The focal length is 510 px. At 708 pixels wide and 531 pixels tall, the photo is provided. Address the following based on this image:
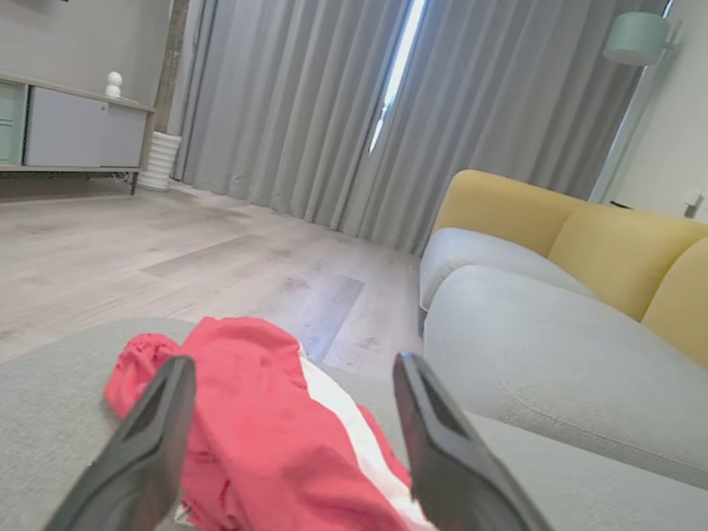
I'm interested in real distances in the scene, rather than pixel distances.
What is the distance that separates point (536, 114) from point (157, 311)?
303.2 cm

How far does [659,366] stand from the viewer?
0.951 meters

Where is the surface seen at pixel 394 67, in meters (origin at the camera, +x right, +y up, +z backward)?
(0.260, 1.327, -3.672)

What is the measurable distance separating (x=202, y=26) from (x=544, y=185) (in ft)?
8.635

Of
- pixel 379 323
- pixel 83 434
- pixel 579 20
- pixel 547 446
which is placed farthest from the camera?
pixel 579 20

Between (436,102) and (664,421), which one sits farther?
(436,102)

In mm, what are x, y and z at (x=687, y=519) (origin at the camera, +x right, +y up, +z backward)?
(257, -195, -392)

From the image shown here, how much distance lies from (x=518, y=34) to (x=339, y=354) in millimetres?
2881

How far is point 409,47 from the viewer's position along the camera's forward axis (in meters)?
3.641

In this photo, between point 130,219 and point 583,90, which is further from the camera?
point 583,90

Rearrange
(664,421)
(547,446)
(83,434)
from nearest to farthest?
(83,434)
(547,446)
(664,421)

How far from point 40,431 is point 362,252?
3016 mm

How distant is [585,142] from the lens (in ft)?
11.851

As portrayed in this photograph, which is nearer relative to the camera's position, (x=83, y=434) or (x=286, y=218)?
(x=83, y=434)

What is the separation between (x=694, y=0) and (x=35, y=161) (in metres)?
3.542

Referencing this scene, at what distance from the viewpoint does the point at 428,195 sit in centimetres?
377.1

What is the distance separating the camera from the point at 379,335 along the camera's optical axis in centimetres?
183.0

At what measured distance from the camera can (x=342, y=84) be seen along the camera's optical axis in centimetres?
372.3

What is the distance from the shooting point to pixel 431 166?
374.1 cm

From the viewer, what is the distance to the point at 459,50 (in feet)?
11.851

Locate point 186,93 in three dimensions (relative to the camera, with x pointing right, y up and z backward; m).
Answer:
(-1.250, 1.274, -3.811)

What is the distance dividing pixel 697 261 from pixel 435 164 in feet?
7.736

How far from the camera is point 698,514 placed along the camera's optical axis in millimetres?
408
